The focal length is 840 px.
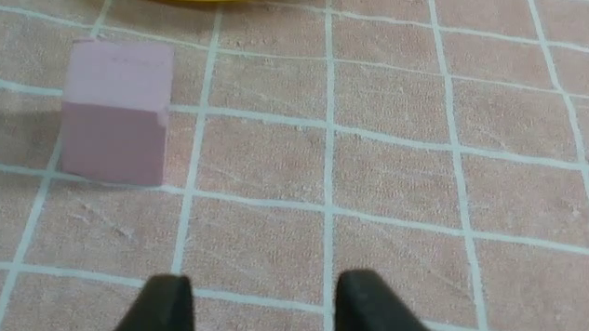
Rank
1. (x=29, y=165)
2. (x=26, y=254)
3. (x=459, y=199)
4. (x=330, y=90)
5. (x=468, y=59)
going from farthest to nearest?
(x=468, y=59) → (x=330, y=90) → (x=459, y=199) → (x=29, y=165) → (x=26, y=254)

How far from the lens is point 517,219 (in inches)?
11.95

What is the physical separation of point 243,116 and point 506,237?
0.103 meters

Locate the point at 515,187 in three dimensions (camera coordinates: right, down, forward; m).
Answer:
(0.080, 0.008, 0.315)

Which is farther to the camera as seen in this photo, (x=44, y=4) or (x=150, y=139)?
(x=44, y=4)

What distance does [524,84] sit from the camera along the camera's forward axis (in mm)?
360

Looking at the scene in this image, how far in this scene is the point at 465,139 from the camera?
1.077 ft

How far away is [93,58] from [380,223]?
0.366ft

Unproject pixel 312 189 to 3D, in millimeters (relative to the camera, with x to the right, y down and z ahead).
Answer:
(6, 8, 298)

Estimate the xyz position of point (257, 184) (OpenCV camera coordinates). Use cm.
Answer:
(-1.3, 0.7, 29.5)

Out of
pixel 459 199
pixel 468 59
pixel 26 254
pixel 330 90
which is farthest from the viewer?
pixel 468 59

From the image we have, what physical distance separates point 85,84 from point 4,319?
0.250ft

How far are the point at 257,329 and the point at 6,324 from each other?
73 millimetres

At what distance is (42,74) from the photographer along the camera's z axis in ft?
1.037

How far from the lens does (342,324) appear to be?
4.32 inches

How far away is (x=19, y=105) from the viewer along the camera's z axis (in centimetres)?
30.3

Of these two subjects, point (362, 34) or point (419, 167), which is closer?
point (419, 167)

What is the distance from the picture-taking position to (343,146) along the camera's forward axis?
0.315 metres

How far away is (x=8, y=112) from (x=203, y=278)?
0.100 m

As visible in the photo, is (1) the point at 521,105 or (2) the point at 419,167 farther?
(1) the point at 521,105

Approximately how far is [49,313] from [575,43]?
0.262 meters

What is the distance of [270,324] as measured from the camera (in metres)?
0.256

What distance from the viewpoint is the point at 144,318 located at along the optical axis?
0.100 m
